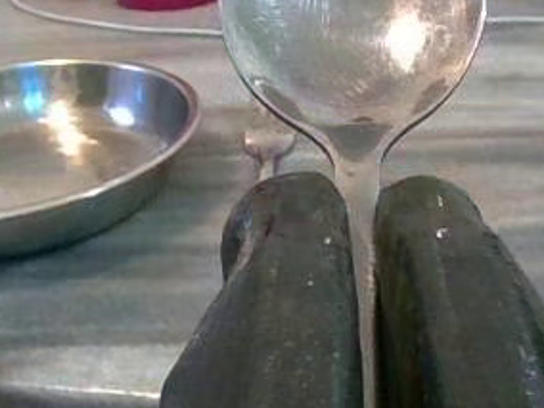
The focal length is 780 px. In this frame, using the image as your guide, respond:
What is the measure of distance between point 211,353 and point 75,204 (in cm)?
22.4

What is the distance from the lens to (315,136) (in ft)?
0.395

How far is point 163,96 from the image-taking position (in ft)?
1.154

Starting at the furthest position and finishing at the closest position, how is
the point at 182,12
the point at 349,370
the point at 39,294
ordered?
the point at 182,12
the point at 39,294
the point at 349,370

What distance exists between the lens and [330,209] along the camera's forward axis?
86 mm

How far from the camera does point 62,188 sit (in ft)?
1.089

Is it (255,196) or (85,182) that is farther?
(85,182)

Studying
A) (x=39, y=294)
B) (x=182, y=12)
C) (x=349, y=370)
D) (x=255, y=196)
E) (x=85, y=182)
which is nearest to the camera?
(x=349, y=370)

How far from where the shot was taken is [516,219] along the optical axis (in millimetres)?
293

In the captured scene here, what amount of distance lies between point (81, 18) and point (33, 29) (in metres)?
0.037

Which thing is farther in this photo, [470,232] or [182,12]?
[182,12]

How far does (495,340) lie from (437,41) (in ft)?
0.222

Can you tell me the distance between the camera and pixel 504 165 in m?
0.334

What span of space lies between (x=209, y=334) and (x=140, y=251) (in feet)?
0.738

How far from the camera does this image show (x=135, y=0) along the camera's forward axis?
57.8 cm

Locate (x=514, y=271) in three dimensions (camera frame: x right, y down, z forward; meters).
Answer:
(0.023, 0.006, 0.074)

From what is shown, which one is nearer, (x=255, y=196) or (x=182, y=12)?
(x=255, y=196)

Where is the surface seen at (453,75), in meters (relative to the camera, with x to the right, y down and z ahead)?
(0.028, -0.020, 0.119)

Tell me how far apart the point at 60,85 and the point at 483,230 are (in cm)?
32.4

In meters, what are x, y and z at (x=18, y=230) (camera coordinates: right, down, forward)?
(-0.089, 0.009, 0.278)

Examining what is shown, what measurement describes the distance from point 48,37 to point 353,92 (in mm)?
463

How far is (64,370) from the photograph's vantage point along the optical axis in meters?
0.240

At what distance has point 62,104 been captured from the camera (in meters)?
0.370
